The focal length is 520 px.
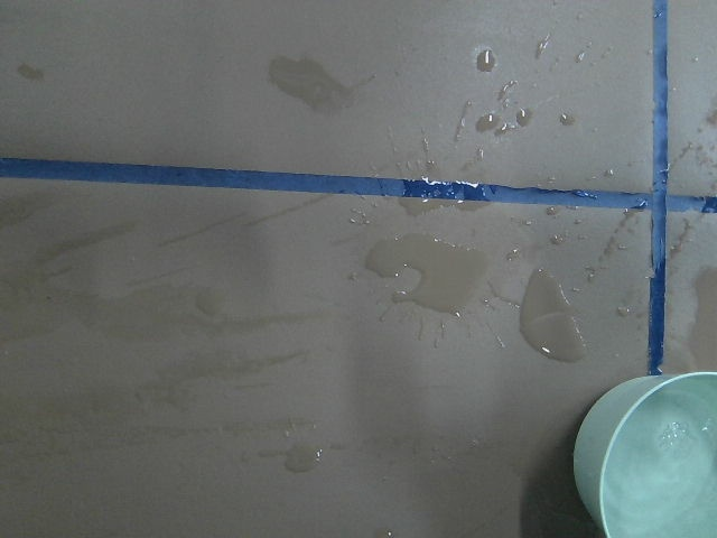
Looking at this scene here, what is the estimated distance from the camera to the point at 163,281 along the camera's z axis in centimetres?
27.3

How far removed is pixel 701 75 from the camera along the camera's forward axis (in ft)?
1.065

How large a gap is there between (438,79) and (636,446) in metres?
0.244

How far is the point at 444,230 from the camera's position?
0.978 feet

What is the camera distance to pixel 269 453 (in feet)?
0.927

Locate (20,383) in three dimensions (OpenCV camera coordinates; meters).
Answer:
(-0.171, 0.056, 0.262)

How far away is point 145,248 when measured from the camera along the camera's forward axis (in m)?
0.272

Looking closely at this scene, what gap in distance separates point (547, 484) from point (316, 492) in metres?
0.137

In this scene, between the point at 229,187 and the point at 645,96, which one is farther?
the point at 645,96

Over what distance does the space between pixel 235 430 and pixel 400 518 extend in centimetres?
10.6

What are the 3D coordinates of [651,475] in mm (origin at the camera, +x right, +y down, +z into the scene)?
(173, 121, 308)

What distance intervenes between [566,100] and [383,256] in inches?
5.70

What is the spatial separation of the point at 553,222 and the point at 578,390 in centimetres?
10.2

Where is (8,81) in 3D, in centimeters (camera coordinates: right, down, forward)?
(-17.6, -9.6, 26.1)

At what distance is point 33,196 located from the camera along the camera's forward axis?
10.35 inches

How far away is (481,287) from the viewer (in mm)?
302

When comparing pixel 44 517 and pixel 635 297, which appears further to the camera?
pixel 635 297

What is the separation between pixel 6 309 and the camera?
10.28 inches

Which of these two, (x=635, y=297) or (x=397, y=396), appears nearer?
(x=397, y=396)

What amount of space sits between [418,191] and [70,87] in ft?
0.623

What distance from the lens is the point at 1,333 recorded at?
0.261m
